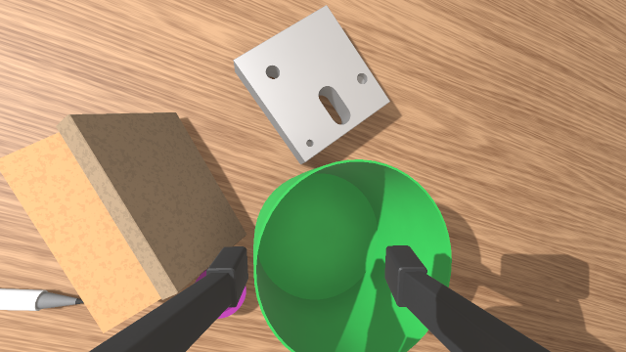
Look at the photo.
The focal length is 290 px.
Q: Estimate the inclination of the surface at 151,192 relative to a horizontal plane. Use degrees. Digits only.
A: 57
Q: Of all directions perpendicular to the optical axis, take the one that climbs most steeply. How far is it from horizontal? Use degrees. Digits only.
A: 13
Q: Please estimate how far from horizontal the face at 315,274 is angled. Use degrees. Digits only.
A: 0
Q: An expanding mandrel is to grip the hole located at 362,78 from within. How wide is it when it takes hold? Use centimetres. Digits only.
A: 1
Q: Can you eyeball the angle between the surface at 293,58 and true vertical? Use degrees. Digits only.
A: 90
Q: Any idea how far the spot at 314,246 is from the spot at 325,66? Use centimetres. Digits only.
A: 16
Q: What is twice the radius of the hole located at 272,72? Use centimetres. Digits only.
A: 1
